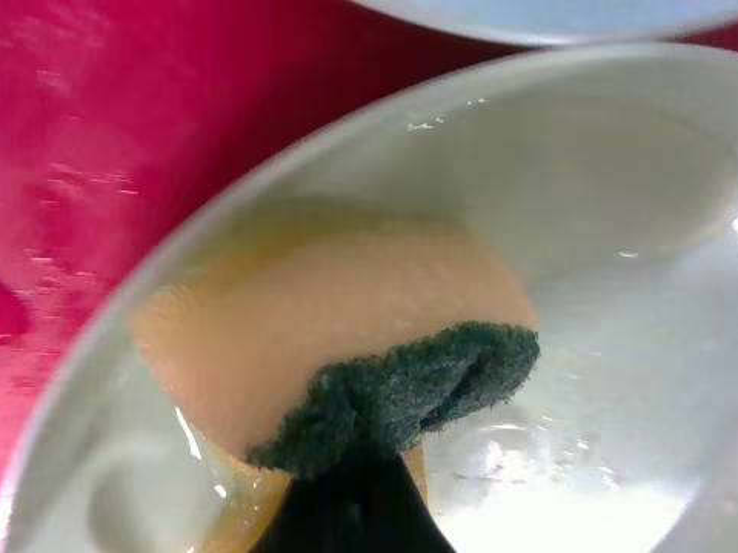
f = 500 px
The depth at the spot at pixel (351, 272) is 7.7 cm.
The estimated depth of the yellow sponge near (326, 329) from the camera is 7.4 cm.
Out of the spot at pixel (514, 248) and the red tray floor near (3, 171), the one further from the camera is the spot at pixel (514, 248).
From the lens, the spot at pixel (219, 340) is about 7.4 cm away.
Taking depth into account, the yellow sponge near (326, 329) and the red tray floor near (3, 171) are 5.1 cm apart.
The distance between the lens and the spot at pixel (56, 487) is 8.9 cm.
